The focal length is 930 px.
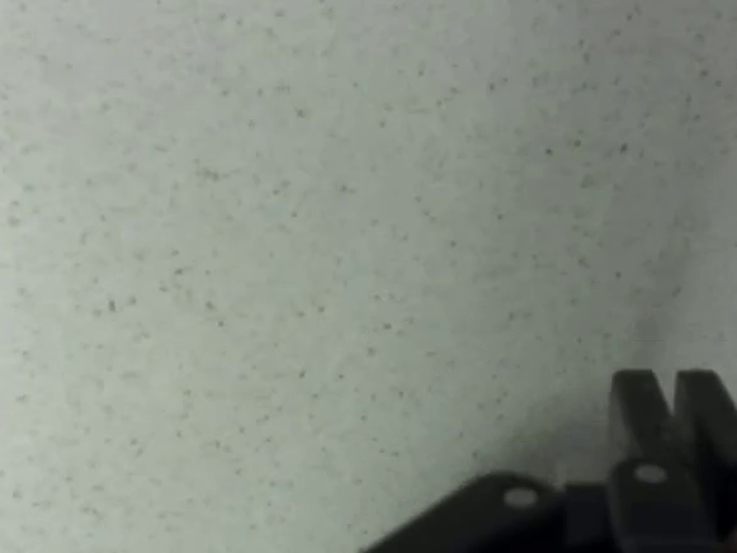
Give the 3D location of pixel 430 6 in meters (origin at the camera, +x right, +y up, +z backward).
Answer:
(0.020, 0.084, -0.293)

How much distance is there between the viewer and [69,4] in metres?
0.272

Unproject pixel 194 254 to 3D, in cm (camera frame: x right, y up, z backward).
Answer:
(-5.2, 0.7, -29.3)

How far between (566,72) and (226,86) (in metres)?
0.109

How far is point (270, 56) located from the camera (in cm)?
28.6

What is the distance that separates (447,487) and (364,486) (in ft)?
0.098

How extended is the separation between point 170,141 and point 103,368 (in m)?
0.072

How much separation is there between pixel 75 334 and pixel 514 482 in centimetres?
20.1

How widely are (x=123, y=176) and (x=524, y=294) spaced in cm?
13.3

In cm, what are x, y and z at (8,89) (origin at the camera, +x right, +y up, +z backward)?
(-9.7, 5.1, -27.4)

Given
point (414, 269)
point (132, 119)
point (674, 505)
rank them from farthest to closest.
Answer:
1. point (414, 269)
2. point (132, 119)
3. point (674, 505)

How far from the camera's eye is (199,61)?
0.282 metres

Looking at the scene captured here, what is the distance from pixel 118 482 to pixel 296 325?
0.074 metres

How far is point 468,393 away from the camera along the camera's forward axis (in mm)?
321

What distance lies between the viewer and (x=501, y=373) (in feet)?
1.058

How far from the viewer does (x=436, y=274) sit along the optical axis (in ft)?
1.016

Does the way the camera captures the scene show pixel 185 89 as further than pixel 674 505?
Yes

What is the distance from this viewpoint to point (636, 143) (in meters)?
0.316

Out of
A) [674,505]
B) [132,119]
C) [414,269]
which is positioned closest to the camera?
[674,505]

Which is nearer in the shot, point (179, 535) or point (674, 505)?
point (674, 505)

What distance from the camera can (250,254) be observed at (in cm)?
29.6

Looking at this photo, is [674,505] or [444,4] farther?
[444,4]

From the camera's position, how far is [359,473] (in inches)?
12.57
